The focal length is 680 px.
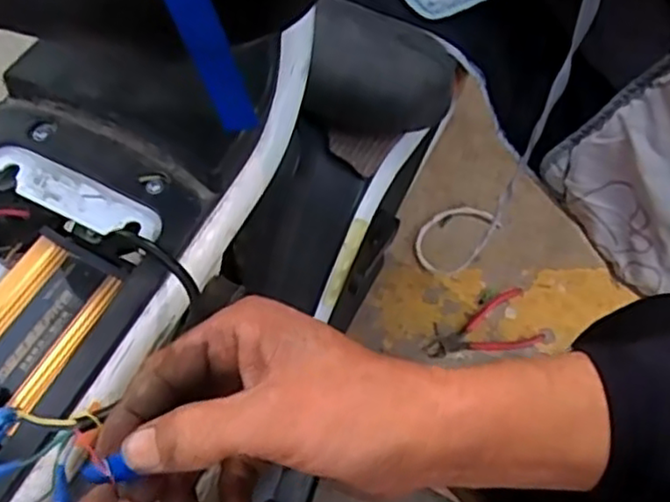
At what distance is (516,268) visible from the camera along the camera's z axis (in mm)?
945

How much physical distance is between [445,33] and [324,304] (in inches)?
11.60

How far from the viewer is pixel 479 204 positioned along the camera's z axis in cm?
101.6

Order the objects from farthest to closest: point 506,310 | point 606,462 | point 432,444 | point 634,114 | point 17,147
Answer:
point 506,310
point 634,114
point 17,147
point 606,462
point 432,444

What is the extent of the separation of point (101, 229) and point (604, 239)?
54.7 cm

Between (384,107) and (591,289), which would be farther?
(591,289)

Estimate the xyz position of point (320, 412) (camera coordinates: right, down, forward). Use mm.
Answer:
(-5, 57, 241)

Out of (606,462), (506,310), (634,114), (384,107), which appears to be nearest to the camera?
(606,462)

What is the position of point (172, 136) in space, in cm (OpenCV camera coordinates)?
(-8.9, -6.3, 37.3)

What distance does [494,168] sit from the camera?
1040mm

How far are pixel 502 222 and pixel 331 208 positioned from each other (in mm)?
471

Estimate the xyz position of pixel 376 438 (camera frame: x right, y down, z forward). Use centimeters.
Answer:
(1.5, 6.7, 24.6)

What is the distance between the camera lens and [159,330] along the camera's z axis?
1.153 ft

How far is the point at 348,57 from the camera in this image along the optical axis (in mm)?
541

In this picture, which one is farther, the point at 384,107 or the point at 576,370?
the point at 384,107

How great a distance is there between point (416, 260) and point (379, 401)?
70.7 cm

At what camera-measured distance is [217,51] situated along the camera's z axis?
0.797 ft

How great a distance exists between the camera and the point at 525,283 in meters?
0.942

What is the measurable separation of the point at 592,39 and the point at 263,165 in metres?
0.488

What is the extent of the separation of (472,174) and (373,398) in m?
0.820

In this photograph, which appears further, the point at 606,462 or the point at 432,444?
the point at 606,462

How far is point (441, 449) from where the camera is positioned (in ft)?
0.854

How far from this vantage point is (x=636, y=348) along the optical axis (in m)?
0.314
